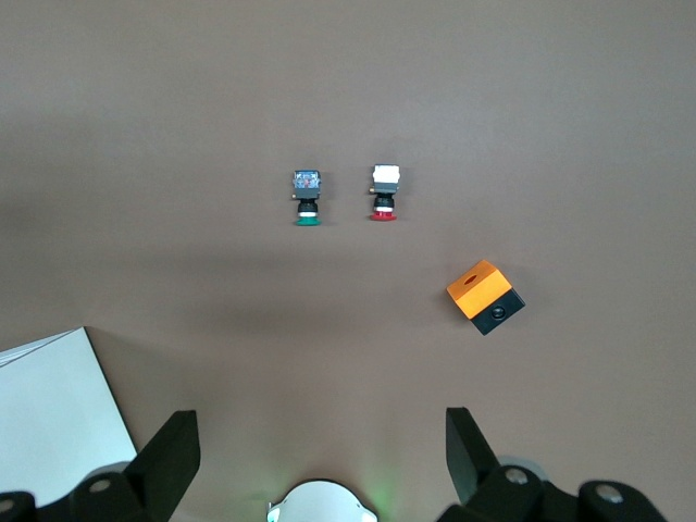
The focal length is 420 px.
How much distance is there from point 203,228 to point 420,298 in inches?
13.79

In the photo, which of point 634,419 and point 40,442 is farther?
point 634,419

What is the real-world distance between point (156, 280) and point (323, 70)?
0.411 meters

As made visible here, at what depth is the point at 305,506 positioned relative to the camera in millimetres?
679

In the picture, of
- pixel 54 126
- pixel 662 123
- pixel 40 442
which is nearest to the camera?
pixel 40 442

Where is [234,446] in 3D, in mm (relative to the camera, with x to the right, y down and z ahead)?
(-199, 316, 718)

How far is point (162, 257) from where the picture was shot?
0.659 metres

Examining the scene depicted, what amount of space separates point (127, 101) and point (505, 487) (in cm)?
69.6

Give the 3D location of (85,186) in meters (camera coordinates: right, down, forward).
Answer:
(-0.409, -0.118, 0.643)

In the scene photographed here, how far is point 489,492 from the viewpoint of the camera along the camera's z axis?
3.90 inches

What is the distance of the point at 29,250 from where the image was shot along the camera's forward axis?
0.667m

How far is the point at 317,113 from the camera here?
605 millimetres

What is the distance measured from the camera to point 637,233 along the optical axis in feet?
2.013

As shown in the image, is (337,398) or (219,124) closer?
(219,124)

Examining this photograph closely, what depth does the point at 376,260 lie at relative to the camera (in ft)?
2.108

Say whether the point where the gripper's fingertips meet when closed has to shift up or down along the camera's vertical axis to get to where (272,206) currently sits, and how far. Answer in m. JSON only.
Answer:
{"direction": "up", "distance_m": 0.145}

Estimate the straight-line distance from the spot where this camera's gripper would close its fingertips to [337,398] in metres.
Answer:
0.552

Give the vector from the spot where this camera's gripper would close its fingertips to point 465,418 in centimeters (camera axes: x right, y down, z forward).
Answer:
(4.8, -0.9, -2.7)

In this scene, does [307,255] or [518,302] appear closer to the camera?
[518,302]

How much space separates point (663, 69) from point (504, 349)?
17.76 inches

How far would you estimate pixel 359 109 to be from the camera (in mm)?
601

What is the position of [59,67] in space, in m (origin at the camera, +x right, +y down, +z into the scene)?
(-0.427, -0.285, 0.611)

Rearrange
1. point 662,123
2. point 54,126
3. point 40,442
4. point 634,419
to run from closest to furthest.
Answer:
point 40,442 → point 662,123 → point 54,126 → point 634,419

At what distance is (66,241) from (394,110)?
548 mm

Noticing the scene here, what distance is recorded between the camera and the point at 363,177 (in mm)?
619

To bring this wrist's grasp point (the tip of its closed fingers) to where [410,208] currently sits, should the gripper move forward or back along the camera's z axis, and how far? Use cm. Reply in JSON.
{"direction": "forward", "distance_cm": 46.0}

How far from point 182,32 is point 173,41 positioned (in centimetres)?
1.9
